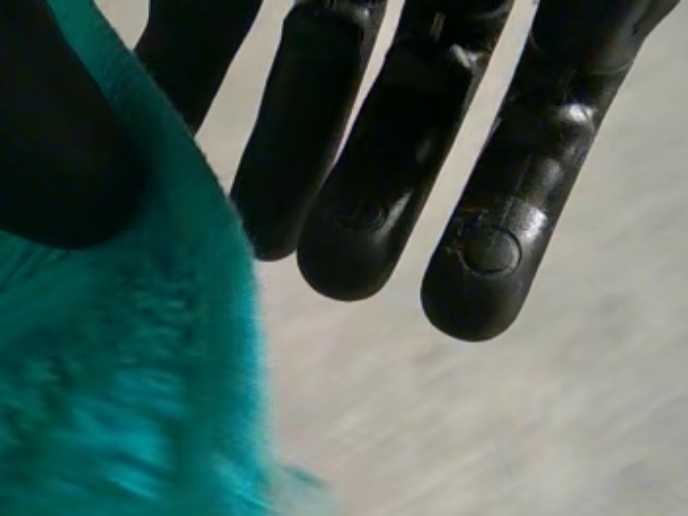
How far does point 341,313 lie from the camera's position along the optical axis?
0.665m

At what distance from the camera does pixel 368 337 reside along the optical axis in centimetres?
67.2

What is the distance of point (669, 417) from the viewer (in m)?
0.828

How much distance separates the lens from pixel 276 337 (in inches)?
24.99

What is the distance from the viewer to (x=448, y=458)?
0.689 metres

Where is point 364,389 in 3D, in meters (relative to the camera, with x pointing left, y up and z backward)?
(-0.017, -0.113, -0.662)

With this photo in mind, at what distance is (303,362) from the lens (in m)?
0.640

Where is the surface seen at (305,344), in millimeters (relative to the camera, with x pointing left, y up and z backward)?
(32, -73, -644)

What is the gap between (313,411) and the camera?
25.10 inches

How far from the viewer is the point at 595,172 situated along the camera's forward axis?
826 millimetres

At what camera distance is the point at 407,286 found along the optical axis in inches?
27.68

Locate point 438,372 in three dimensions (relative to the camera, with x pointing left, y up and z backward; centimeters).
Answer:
(-8.3, -10.3, -69.8)
